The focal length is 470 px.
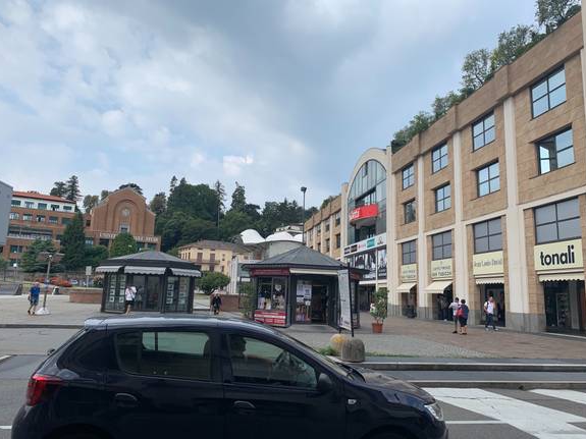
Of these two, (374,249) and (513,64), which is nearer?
(513,64)

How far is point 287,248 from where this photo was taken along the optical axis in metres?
70.1

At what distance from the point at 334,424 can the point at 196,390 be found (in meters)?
1.22

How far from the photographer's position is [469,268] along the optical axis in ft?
97.2

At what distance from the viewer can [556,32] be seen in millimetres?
23117

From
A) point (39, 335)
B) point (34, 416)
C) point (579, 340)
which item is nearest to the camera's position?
point (34, 416)

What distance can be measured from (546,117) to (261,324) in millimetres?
23732

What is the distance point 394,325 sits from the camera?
91.1 ft

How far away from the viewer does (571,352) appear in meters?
15.8

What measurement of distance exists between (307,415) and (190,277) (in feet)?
83.0

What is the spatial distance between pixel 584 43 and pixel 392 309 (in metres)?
25.3

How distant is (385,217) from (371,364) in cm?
3320

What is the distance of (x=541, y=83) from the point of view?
2449 centimetres

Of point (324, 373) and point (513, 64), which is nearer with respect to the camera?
point (324, 373)

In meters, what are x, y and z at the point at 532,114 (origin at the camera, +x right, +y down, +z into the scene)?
(12.74, -5.58, 24.90)

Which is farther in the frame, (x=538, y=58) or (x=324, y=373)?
(x=538, y=58)

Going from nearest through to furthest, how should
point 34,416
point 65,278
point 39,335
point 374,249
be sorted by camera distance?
1. point 34,416
2. point 39,335
3. point 374,249
4. point 65,278

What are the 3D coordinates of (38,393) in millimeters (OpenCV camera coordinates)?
(-2136, 1461, 3892)

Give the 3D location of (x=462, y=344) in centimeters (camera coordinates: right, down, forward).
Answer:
(629, 466, 1738)

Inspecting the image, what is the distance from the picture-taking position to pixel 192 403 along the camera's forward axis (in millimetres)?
3925

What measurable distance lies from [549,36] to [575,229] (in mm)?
9910

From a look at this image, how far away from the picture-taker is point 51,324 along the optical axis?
19.6 m

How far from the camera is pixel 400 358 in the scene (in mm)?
12757
